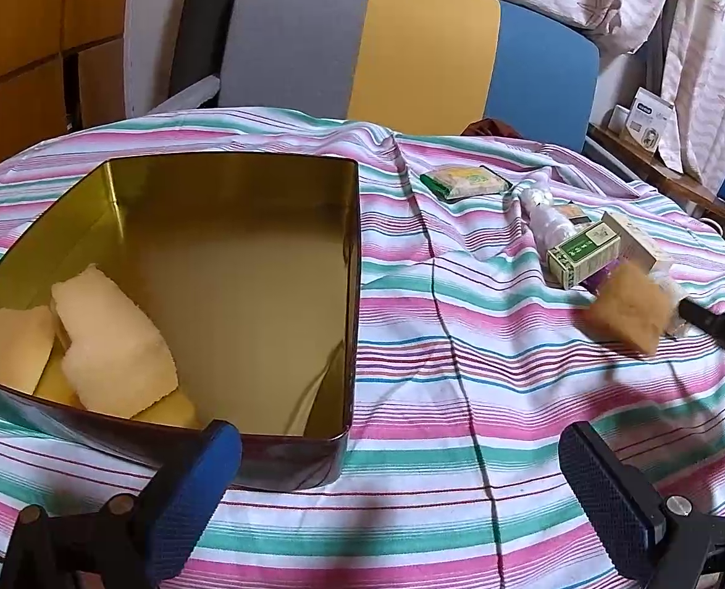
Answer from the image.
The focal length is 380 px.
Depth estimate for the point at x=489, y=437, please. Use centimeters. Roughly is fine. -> 19
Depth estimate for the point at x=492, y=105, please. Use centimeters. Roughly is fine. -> 95
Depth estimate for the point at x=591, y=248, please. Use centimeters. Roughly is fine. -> 30
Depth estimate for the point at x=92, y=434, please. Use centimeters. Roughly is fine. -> 14
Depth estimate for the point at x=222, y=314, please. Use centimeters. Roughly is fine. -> 25
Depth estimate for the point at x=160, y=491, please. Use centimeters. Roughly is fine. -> 7
